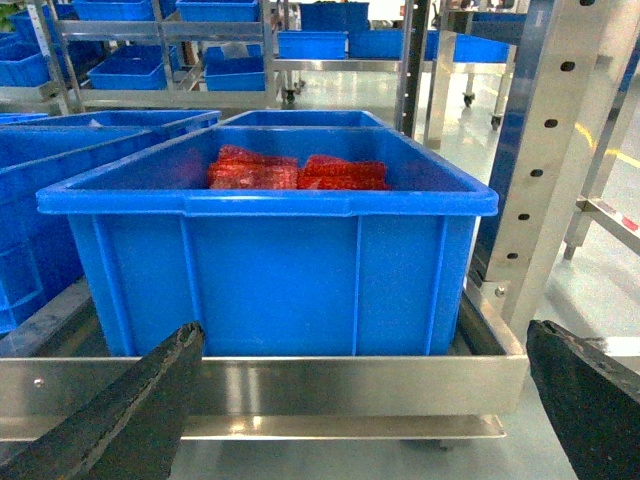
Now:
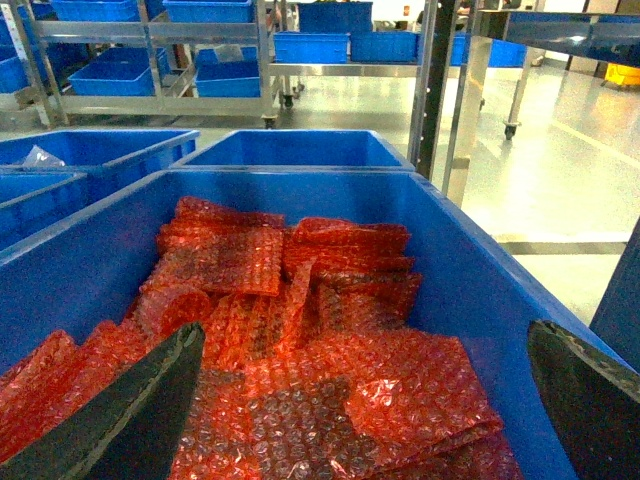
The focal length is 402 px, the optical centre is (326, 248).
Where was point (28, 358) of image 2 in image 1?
hidden
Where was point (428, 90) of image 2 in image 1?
[408, 75]
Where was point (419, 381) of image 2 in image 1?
hidden
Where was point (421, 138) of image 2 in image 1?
[403, 114]
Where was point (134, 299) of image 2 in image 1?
hidden
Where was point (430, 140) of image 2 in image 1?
[410, 115]
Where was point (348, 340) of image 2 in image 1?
hidden
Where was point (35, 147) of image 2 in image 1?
[93, 120]
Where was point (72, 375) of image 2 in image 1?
hidden
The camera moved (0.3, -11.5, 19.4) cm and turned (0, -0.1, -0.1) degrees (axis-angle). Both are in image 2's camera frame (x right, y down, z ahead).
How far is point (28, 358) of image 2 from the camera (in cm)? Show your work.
Same point in image 1: hidden, so can't triangulate
Estimated depth ≈ 26.3 cm
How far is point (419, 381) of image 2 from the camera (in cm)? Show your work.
Same point in image 1: hidden, so can't triangulate
Estimated depth ≈ 24.7 cm
